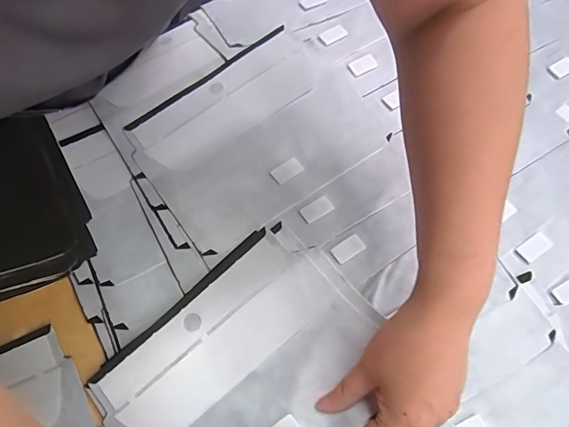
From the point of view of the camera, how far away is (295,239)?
1.414ft

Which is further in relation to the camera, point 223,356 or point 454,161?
point 223,356

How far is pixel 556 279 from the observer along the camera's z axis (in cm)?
46.1

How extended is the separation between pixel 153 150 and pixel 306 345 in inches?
10.69

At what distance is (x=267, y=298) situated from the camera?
402mm

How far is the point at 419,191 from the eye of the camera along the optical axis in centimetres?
33.9

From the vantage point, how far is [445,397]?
0.983 feet

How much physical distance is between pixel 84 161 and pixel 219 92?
0.179 m

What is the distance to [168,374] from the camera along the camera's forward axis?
14.53 inches

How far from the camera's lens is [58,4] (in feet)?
0.810

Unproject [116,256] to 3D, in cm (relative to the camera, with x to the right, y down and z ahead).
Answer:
(-18.3, 4.6, 42.5)

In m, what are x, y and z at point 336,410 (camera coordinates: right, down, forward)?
(0.041, 0.161, 0.332)

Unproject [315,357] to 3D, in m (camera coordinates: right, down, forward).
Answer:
(0.026, 0.130, 0.371)

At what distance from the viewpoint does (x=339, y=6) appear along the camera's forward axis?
0.576 metres

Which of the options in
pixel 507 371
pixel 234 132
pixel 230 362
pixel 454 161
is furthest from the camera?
pixel 234 132

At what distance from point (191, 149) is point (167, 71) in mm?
129

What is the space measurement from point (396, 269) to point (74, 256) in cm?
32.9

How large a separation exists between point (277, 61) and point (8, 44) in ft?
1.076

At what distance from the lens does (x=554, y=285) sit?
0.458 m

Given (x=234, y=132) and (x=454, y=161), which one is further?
(x=234, y=132)

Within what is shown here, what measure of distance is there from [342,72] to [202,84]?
0.541 ft

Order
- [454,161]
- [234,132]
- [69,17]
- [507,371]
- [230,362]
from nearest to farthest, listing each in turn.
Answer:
[69,17], [454,161], [230,362], [507,371], [234,132]

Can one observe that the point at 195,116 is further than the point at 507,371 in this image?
Yes
